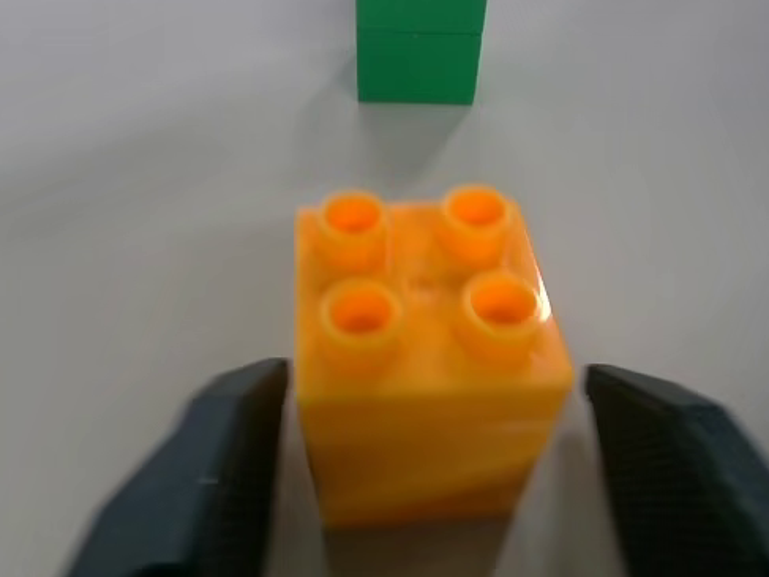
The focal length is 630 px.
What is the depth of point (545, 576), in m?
0.096
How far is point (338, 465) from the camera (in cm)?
8.5
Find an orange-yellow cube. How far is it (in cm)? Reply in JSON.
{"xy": [435, 373], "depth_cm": 7.7}
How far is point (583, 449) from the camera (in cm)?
10.9
